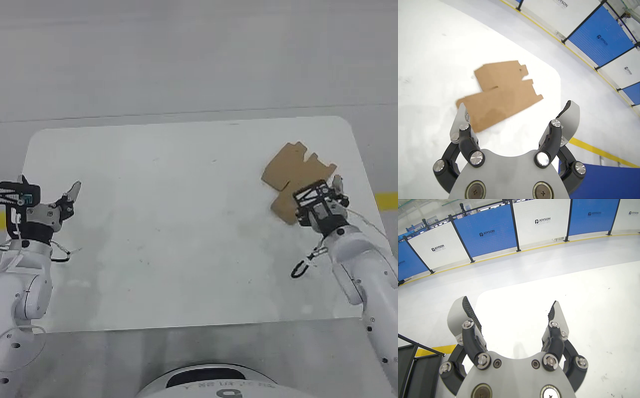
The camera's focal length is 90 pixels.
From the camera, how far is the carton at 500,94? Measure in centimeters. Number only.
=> 24.0
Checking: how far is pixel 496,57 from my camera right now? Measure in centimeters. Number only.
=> 29.1
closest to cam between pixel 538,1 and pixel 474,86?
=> pixel 474,86
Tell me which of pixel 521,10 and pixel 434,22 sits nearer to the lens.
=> pixel 434,22
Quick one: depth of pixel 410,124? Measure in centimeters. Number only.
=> 15.3
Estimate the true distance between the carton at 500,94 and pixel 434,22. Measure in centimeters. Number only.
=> 29.8
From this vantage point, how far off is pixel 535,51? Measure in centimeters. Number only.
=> 165.4
